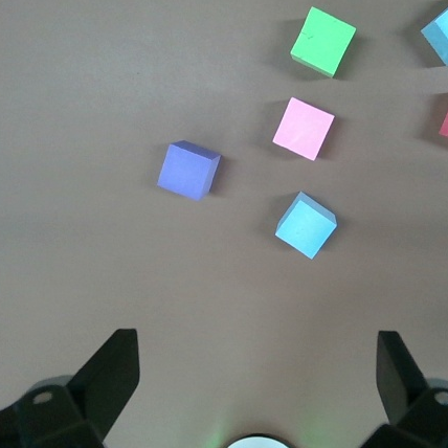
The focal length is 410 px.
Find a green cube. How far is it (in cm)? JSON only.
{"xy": [325, 37], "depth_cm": 48.8}
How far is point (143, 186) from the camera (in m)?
0.60
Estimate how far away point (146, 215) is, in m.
0.61
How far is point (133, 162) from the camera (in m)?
0.60
